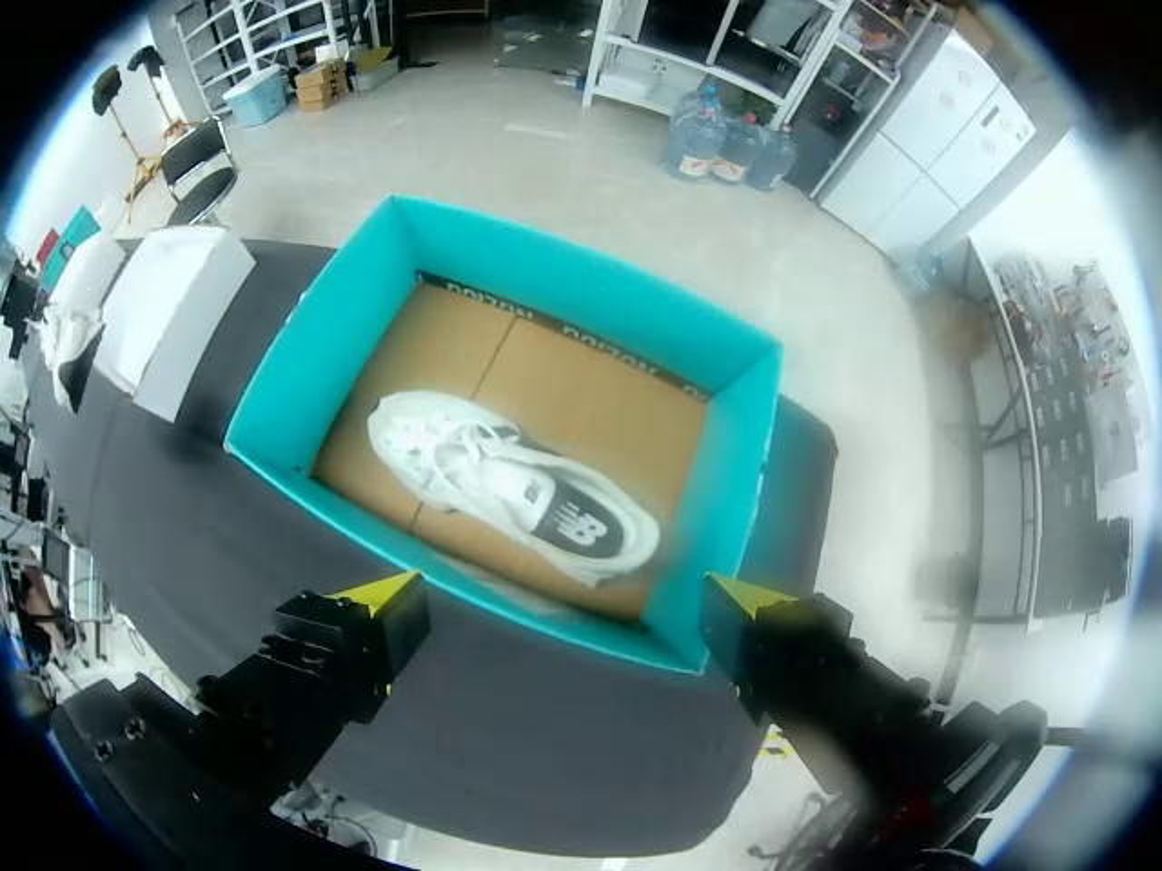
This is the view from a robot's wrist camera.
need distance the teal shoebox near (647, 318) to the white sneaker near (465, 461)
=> The distance is about 21.4 centimetres.
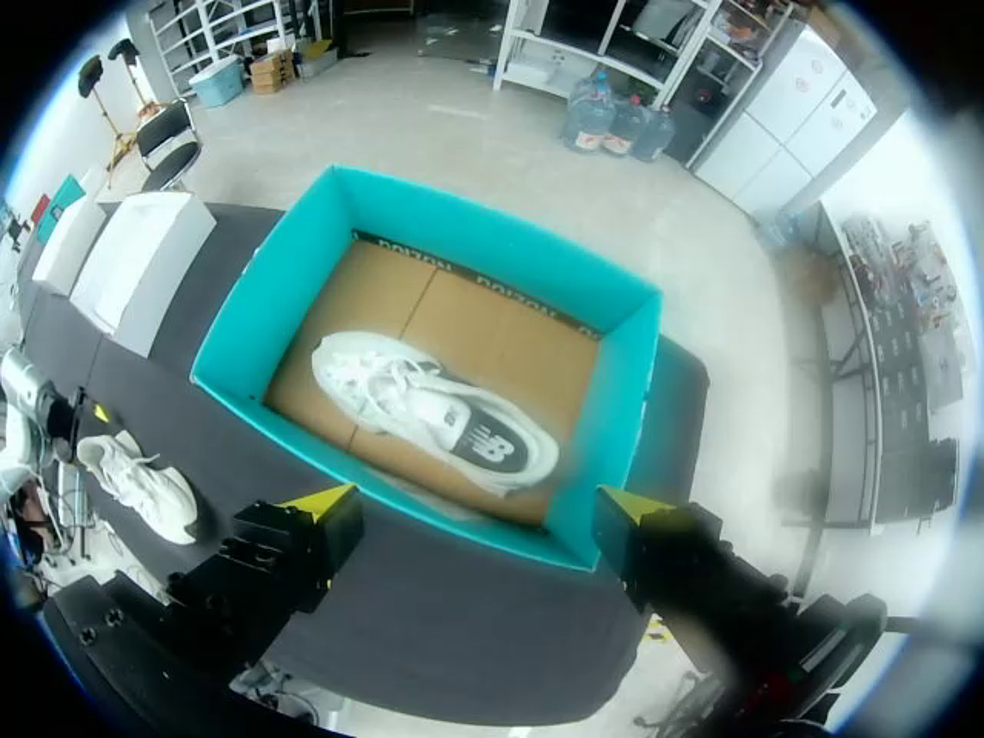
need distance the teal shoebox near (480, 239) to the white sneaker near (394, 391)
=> The distance is about 19.4 centimetres.
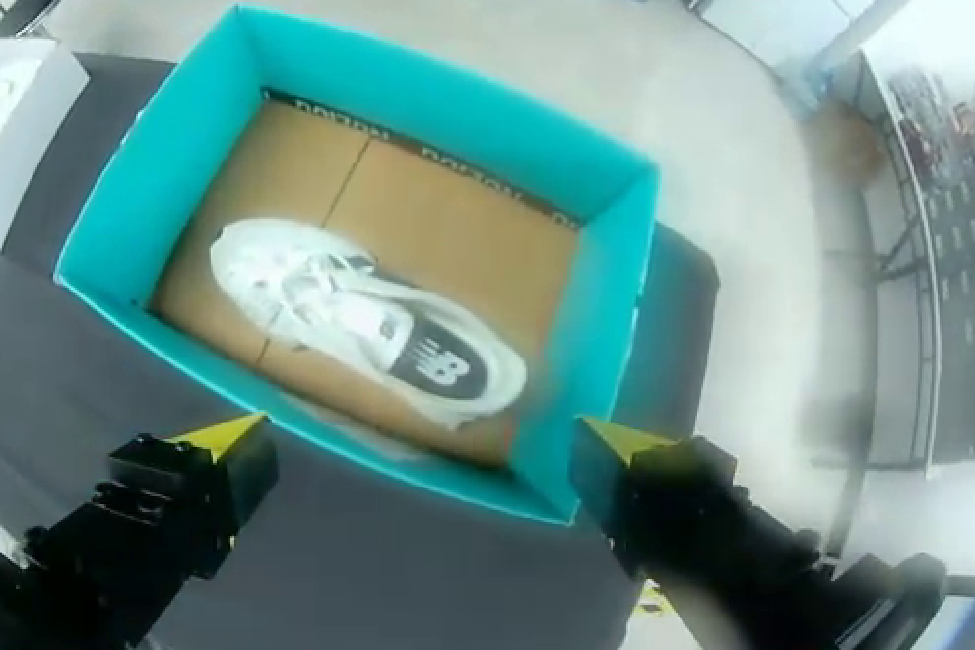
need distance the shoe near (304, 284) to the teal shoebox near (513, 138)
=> The distance is about 21.6 centimetres.
